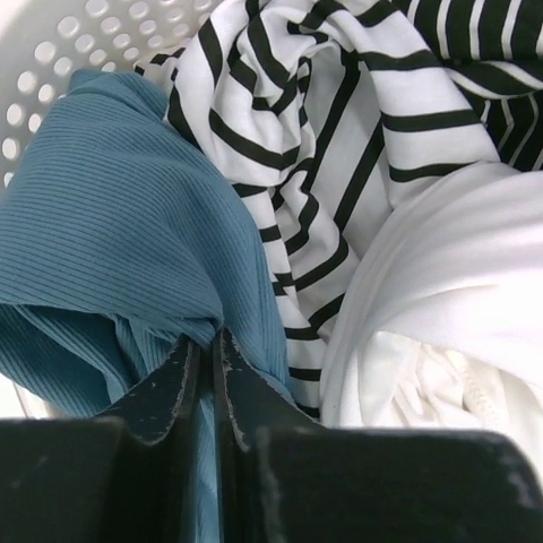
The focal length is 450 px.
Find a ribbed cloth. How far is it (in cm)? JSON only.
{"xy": [118, 248], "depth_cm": 11.9}
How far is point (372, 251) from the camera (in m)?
0.156
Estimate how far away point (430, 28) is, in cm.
14.1
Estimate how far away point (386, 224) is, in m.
0.156
